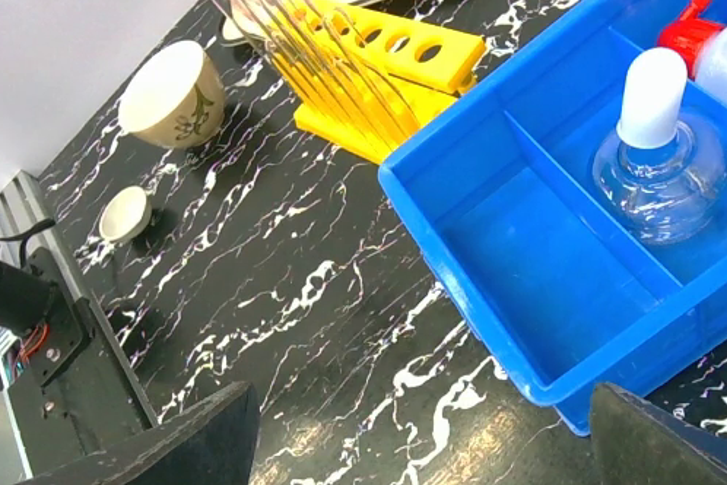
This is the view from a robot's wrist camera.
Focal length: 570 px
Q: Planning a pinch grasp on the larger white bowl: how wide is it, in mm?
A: 112 mm
